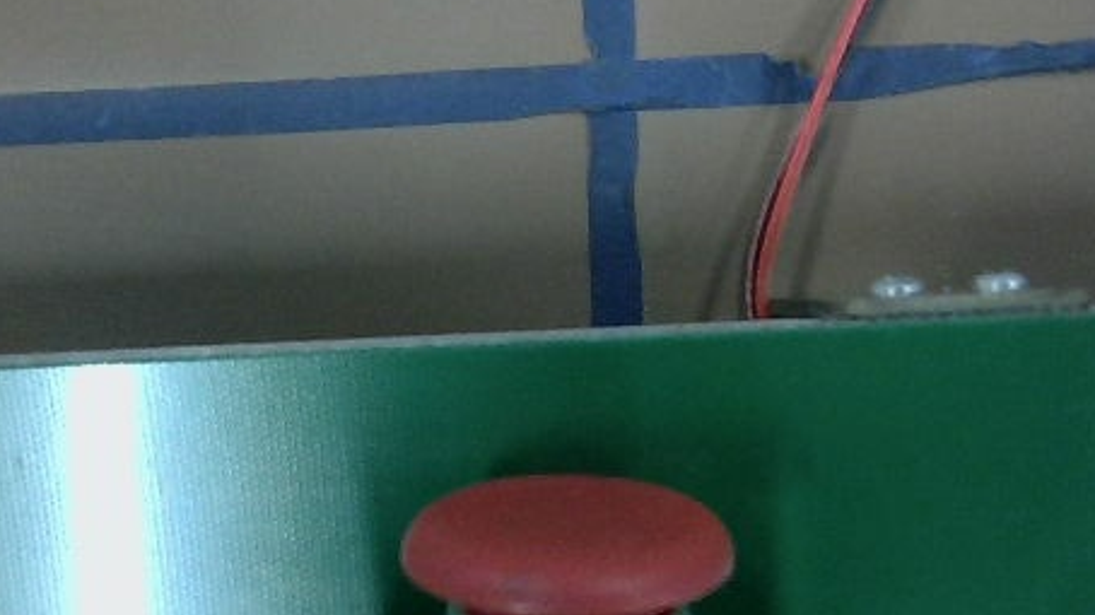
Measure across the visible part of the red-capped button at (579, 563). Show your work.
Physical size ≈ 4.1 cm
Edge pixels: (403, 563), (732, 563)
Size in the image = 732 − 403 = 329 px
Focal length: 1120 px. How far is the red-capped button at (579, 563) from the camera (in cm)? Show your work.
Depth = focal length × physical size / size in the image = 1120 × 4.1 / 329 = 14.0 cm
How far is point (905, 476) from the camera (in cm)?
15.5
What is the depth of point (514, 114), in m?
0.221
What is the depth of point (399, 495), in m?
0.157
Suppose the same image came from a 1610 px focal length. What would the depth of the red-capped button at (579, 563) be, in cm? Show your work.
Depth = focal length × physical size / size in the image = 1610 × 4.1 / 329 = 20.1 cm
